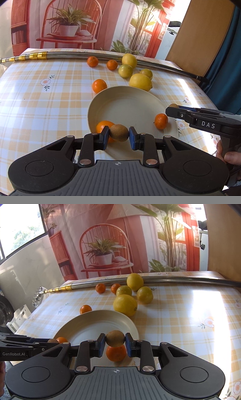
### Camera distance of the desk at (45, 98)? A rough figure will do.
223 millimetres

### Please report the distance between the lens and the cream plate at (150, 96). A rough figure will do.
282 millimetres

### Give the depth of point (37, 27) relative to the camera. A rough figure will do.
501 millimetres

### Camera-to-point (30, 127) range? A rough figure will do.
165 millimetres

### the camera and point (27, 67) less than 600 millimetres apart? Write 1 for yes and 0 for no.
1

